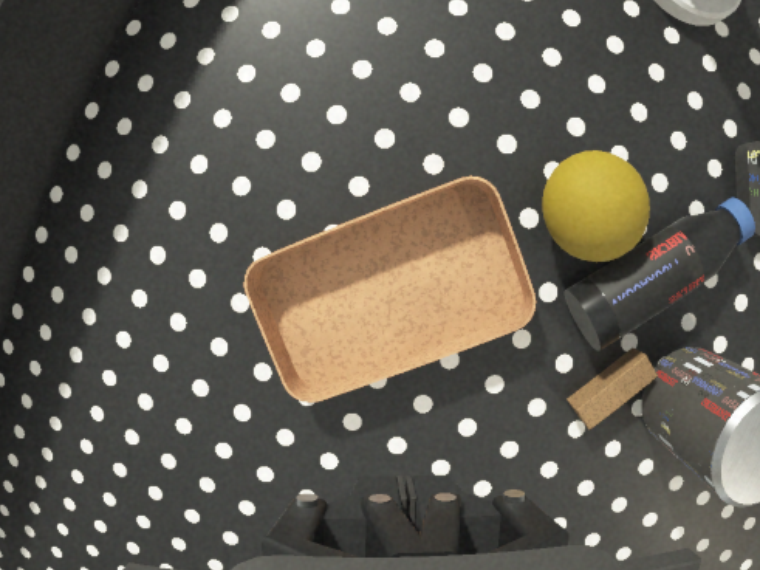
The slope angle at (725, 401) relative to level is 90°.
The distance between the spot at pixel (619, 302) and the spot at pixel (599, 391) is 6 centimeters.
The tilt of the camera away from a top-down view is 7°.
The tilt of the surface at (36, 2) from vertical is 0°.
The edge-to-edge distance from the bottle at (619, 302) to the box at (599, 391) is 2 centimeters.
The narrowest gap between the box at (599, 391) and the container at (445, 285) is 7 centimeters.
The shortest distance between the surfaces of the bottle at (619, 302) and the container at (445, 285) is 2 centimeters.
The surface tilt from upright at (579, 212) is 52°.
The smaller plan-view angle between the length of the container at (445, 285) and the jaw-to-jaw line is 21°.
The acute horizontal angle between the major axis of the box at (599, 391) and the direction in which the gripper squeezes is 38°.
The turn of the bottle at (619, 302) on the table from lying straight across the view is 30°.
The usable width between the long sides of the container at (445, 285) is 9 centimeters.
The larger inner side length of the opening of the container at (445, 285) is 16 centimeters.
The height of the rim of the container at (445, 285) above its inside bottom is 3 centimeters.
